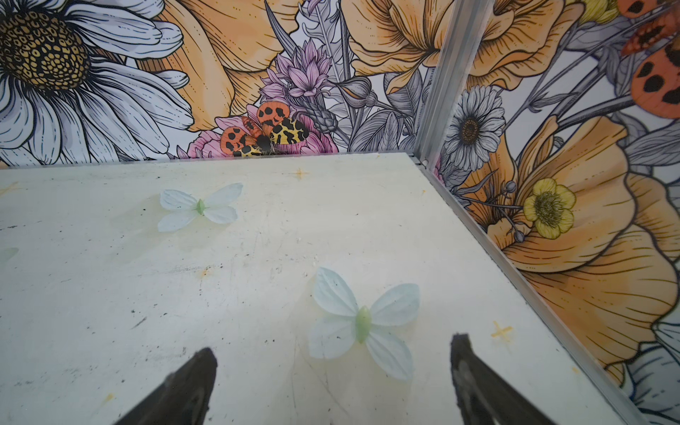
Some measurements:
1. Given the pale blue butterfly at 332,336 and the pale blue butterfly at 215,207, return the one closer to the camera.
the pale blue butterfly at 332,336
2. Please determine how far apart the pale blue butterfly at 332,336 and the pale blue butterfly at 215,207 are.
21.6 centimeters
